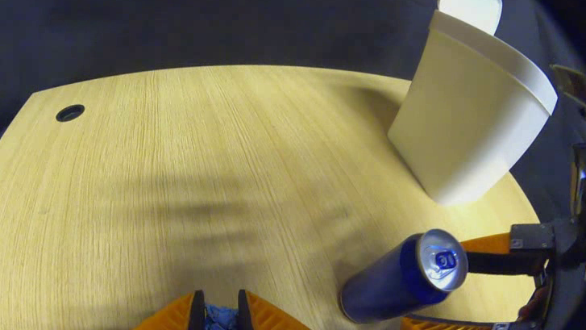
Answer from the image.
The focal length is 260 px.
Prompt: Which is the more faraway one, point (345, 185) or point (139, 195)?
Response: Point (345, 185)

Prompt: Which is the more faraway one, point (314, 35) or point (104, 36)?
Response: Point (314, 35)

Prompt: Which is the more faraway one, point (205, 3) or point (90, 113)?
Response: Point (205, 3)

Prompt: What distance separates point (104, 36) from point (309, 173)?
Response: 0.439 metres

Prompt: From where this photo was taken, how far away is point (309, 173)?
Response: 0.312 metres

